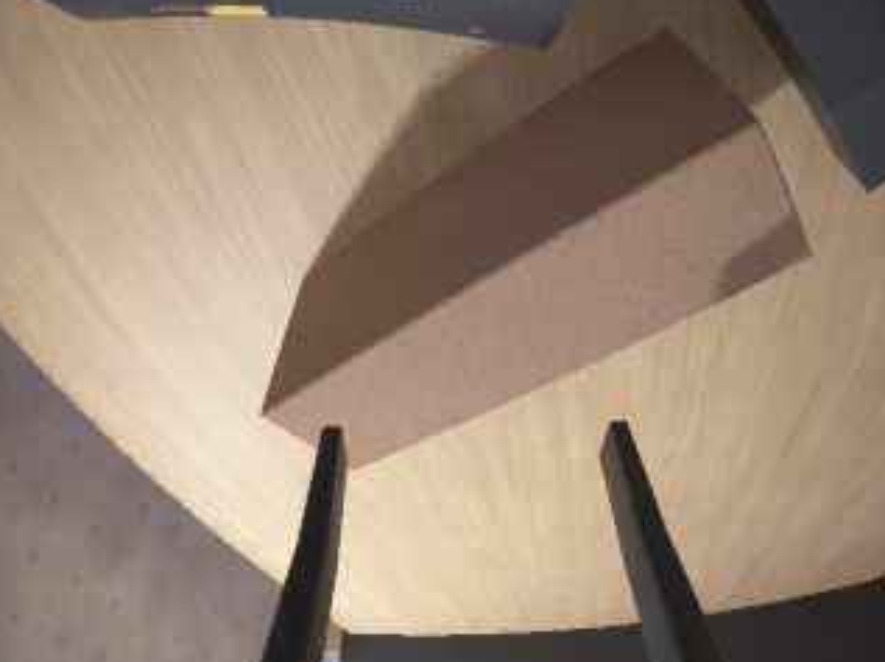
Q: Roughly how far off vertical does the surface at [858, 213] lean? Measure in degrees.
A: 90 deg.
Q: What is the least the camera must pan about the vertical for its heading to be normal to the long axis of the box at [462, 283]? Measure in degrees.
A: 41 deg.
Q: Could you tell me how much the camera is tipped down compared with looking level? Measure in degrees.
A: 44 deg.
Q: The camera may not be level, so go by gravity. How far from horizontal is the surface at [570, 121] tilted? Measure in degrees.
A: 90 deg.
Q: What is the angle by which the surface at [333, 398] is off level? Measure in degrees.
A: 0 deg.
